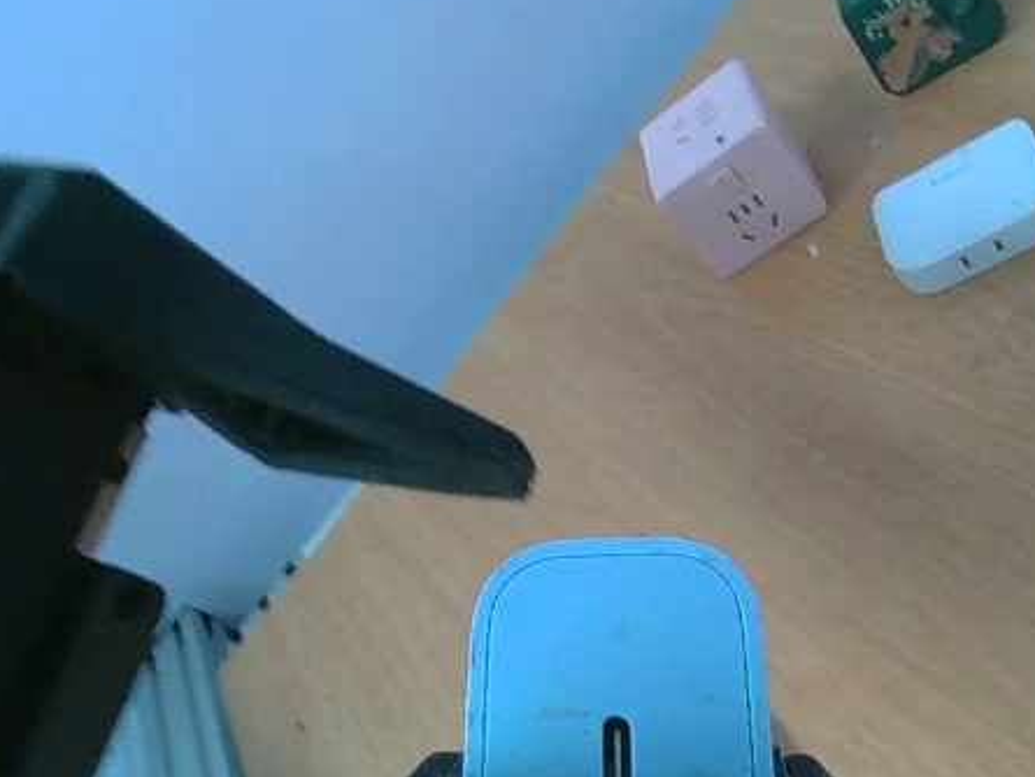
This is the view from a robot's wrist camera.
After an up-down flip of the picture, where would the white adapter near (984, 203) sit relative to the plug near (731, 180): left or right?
right
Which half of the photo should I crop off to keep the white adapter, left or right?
left
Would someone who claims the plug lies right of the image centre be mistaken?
no
